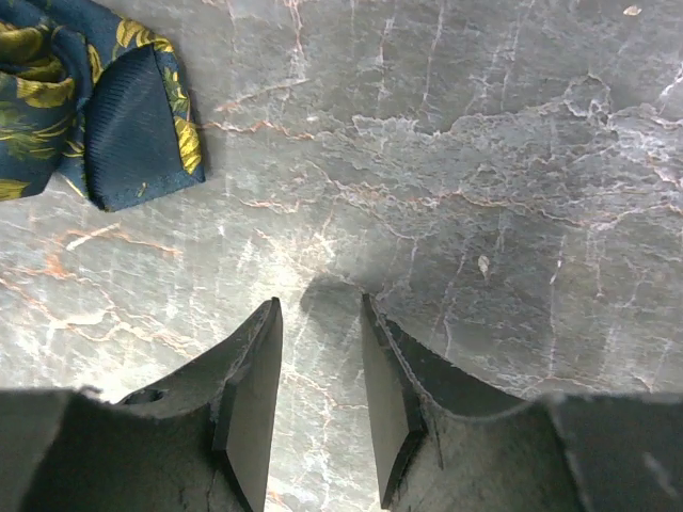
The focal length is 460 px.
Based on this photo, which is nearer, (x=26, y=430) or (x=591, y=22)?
(x=26, y=430)

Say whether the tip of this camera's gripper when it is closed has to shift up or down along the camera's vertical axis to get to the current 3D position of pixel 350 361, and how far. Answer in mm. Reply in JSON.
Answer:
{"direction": "down", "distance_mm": 19}

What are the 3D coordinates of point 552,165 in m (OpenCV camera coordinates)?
(0.058, -0.025, 0.129)

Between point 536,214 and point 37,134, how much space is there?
16.7 centimetres

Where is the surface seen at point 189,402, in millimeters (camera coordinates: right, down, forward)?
(-23, 22, 69)

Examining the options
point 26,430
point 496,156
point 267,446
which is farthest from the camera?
point 496,156

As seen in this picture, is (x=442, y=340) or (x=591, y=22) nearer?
(x=591, y=22)

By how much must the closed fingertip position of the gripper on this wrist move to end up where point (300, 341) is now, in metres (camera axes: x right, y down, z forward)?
(-0.008, 0.013, 0.015)

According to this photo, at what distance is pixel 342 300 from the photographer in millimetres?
156

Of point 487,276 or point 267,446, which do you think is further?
point 487,276

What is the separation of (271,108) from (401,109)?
44 millimetres

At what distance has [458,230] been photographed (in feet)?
0.46

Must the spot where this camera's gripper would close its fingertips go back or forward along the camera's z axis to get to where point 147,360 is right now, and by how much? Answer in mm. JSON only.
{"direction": "forward", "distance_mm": 40}

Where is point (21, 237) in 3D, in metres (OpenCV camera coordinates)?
(-0.146, -0.009, 0.205)

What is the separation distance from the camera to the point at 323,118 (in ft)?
0.49

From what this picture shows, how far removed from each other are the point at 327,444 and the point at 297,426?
13mm

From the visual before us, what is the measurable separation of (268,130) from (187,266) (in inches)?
2.41

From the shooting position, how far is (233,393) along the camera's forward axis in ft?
0.25

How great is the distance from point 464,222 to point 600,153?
0.130 ft

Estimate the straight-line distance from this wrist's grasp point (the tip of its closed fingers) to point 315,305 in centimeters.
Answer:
1.1

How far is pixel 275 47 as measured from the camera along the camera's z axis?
15.1 centimetres

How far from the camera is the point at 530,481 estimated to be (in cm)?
3.7

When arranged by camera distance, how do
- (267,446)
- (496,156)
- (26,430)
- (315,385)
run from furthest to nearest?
(315,385), (496,156), (267,446), (26,430)

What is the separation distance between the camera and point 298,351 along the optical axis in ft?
0.54

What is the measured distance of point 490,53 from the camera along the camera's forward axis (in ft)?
0.43

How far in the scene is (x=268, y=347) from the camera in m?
0.11
